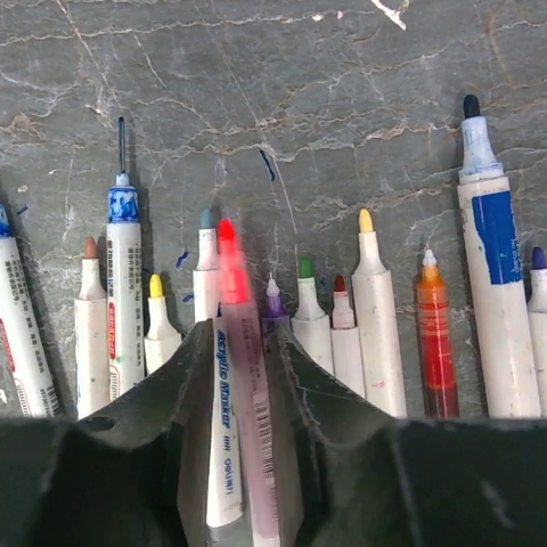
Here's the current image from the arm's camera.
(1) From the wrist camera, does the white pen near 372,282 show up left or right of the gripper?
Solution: right
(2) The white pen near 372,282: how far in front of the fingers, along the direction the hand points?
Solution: about 1.7 cm
